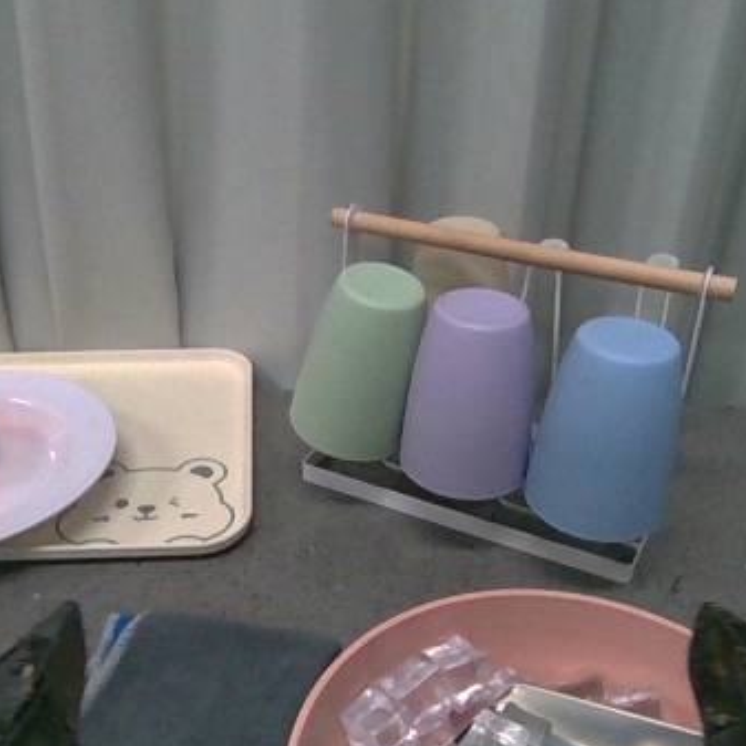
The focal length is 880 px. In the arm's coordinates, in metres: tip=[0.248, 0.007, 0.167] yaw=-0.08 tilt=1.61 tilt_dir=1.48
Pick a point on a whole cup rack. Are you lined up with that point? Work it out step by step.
Whole cup rack: at (530, 395)
Where the gripper would land if lowered straight down: below the picture
Error right in the picture ≈ 0.121 m
Error up in the picture ≈ 0.374 m
Picture right, in the arm's axes = (cos(yaw), sin(yaw)) = (cos(-0.08), sin(-0.08)) = (0.997, -0.080)
Picture up, in the arm's axes = (-sin(yaw), cos(yaw)) = (0.080, 0.997)
Move = error right × picture right + error up × picture up = 0.121 × (0.997, -0.080) + 0.374 × (0.080, 0.997) = (0.151, 0.363) m
Target = tip + move = (0.248, 0.007) + (0.151, 0.363) = (0.399, 0.370) m
Length of the move = √(0.151² + 0.363²) = 0.393 m
Lined up (within 0.02 m)? 0.393 ≥ 0.02, so no
